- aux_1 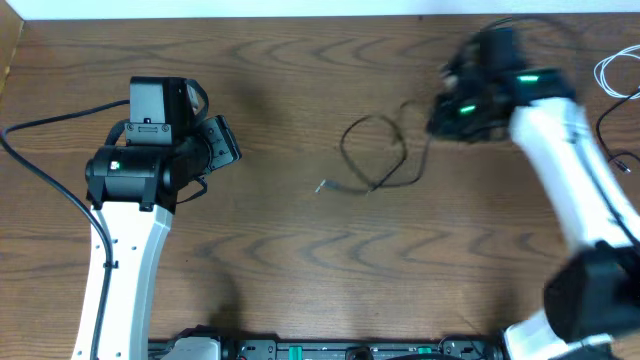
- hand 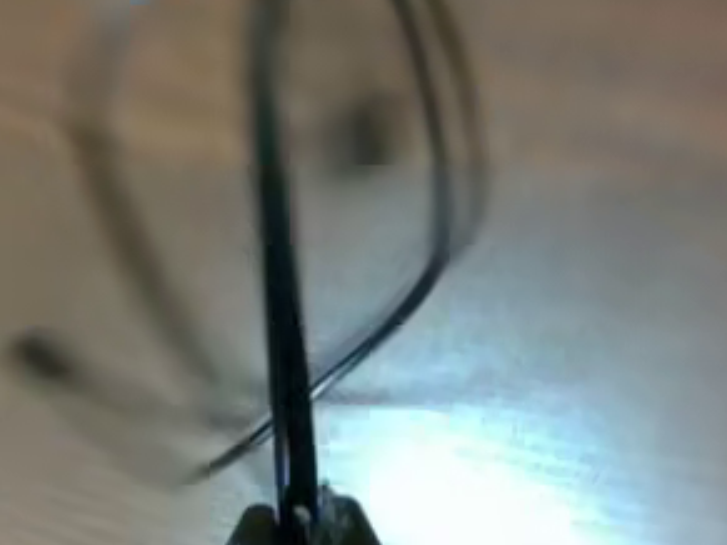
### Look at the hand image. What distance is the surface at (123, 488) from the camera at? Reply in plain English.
The depth is 316 millimetres.

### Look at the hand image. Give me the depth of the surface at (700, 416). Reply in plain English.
Somewhere near 239 millimetres.

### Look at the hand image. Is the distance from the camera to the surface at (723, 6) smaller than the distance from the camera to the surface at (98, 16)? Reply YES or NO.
YES

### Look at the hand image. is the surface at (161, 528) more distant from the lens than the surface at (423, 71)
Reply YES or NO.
YES

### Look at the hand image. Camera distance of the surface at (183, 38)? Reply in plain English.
About 271 millimetres.

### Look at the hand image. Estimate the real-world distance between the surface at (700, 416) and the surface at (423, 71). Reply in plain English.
128 millimetres or so.

